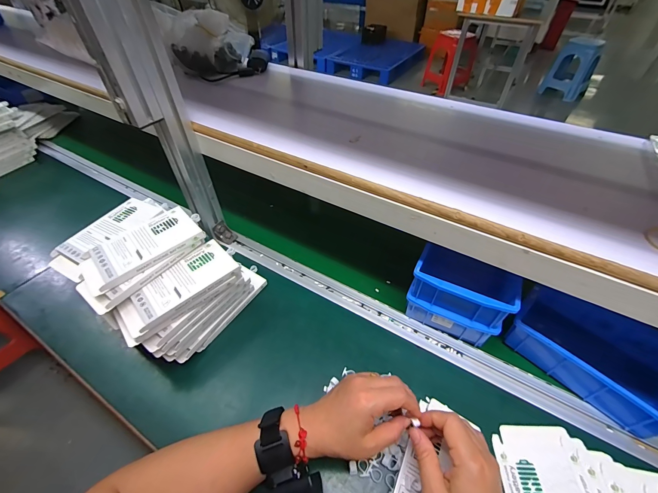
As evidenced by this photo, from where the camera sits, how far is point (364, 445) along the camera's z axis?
1.003 ft

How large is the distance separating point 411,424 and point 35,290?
642 millimetres

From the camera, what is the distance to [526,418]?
0.391m

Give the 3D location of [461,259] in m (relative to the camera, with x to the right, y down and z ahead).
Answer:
(0.216, 0.021, 0.498)

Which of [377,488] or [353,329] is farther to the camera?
[353,329]

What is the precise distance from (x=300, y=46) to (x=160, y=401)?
681mm

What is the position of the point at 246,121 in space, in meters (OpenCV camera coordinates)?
(-0.172, -0.261, 0.639)

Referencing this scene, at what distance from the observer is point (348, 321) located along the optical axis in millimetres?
481

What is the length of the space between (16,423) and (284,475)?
1271 mm

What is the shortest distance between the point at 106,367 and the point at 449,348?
1.666ft

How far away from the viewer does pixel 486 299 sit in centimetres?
38.2

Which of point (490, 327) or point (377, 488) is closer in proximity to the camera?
point (377, 488)

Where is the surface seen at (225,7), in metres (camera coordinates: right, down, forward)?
(-0.506, -1.175, 1.500)

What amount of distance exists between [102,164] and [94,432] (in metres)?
0.931

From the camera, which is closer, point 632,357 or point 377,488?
point 377,488

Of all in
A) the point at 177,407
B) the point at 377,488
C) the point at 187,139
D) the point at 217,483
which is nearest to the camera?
the point at 217,483

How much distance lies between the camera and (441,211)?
0.344 meters

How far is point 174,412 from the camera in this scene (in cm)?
40.0

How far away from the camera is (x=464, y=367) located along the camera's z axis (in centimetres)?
44.6

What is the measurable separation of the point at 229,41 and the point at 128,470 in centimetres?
72.7

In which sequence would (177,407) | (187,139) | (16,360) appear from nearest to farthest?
(177,407) → (187,139) → (16,360)

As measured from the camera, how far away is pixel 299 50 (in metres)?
0.635

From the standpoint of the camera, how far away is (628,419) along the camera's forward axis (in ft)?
1.255
